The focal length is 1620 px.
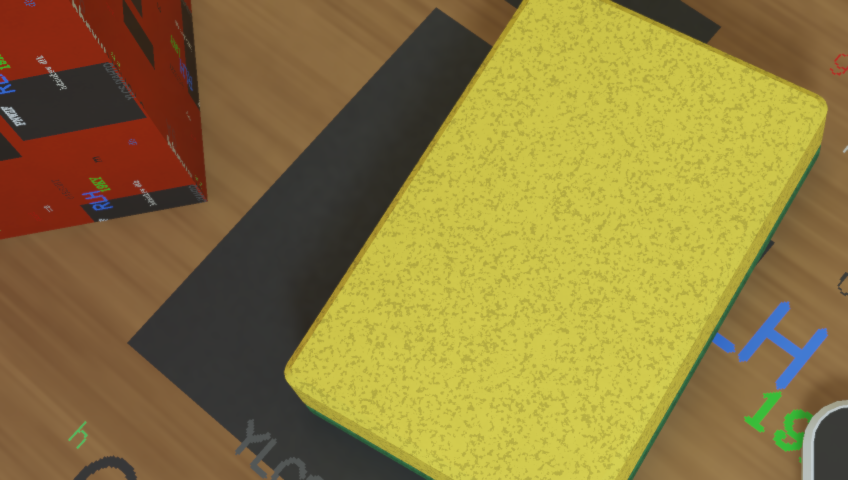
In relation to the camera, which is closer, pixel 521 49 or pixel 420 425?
pixel 420 425

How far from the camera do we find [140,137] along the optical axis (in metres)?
0.352

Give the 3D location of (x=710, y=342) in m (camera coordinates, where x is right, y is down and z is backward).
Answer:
(0.062, 0.022, -0.353)

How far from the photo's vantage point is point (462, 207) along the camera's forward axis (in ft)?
1.146

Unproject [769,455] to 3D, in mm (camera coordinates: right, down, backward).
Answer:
(73, 46, -344)

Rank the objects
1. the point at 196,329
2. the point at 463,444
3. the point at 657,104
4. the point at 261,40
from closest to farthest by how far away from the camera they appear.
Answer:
the point at 463,444, the point at 657,104, the point at 196,329, the point at 261,40

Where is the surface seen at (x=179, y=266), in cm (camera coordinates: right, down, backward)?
(-5.8, 0.6, -38.2)

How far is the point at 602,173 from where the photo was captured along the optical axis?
1.140 ft

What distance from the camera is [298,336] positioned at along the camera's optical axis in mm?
371

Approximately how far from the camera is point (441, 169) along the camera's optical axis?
1.159ft

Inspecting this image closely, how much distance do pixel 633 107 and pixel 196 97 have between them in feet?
0.359

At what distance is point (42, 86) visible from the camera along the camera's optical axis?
32.7 centimetres

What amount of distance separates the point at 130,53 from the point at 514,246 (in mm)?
90

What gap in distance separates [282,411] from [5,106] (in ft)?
0.299

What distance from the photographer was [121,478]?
1.195ft

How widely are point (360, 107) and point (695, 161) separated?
0.286 ft

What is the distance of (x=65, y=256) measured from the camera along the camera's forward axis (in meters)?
0.387

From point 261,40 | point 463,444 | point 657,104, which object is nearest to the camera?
point 463,444

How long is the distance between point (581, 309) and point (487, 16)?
91mm

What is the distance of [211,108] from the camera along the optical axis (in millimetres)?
396

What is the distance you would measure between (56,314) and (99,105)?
6.7 cm

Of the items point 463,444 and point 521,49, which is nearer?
point 463,444
